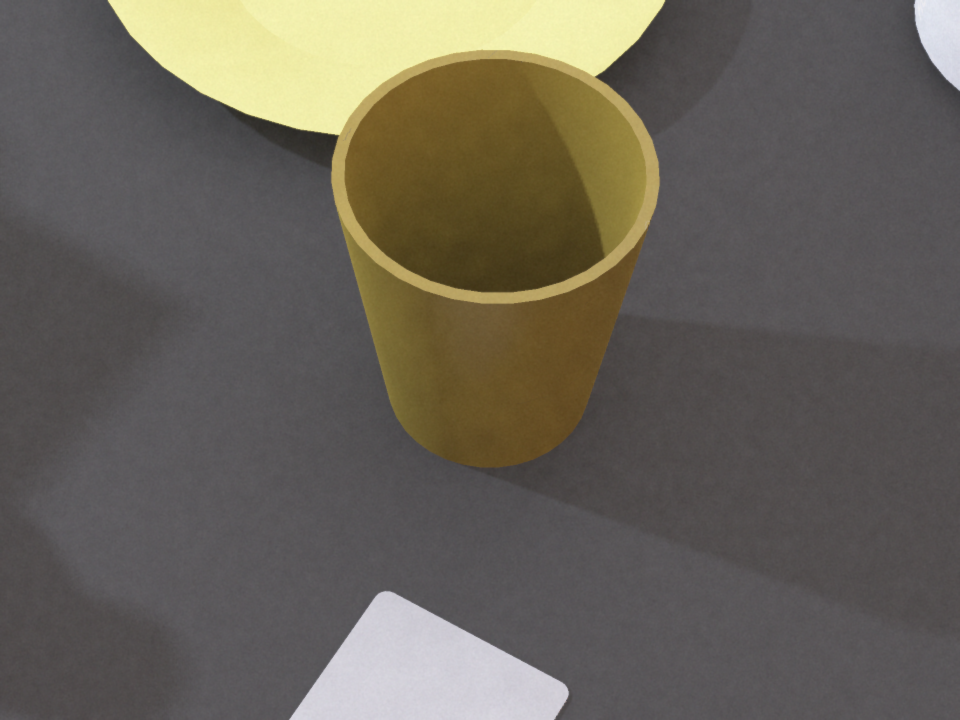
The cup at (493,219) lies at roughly 57.4 centimetres from the camera.
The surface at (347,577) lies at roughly 55.2 centimetres from the camera.
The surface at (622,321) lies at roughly 59.8 centimetres from the camera.
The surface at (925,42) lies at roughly 64.6 centimetres from the camera.
